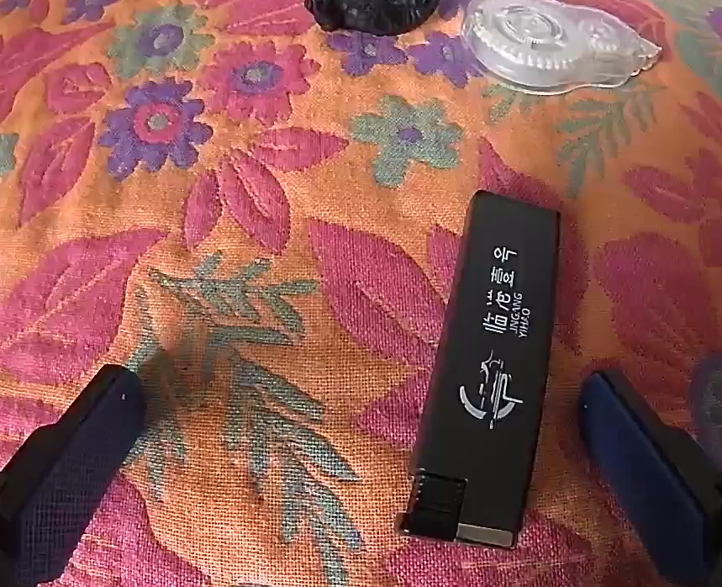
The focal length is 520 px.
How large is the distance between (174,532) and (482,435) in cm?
6.7

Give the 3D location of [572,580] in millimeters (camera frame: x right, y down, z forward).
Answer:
(45, 63, 93)

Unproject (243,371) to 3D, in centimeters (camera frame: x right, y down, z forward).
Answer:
(-2.7, 1.8, 11.6)

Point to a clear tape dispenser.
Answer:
[555, 44]

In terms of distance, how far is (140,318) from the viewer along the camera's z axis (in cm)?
12.0

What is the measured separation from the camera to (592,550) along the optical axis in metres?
0.096

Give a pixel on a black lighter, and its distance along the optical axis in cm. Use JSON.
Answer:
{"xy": [489, 376], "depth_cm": 10.2}

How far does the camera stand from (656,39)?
179 millimetres

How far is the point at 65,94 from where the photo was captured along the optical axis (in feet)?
0.514

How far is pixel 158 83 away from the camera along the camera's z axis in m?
0.159

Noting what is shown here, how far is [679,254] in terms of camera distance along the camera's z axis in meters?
0.130

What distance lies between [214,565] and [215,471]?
0.83 inches

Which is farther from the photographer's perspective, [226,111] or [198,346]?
[226,111]

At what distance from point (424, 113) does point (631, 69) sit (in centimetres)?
8.7

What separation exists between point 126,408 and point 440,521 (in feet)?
0.221

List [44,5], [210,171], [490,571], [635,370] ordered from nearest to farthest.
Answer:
[490,571], [635,370], [210,171], [44,5]

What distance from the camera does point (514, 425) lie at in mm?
98

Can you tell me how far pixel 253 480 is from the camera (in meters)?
0.104
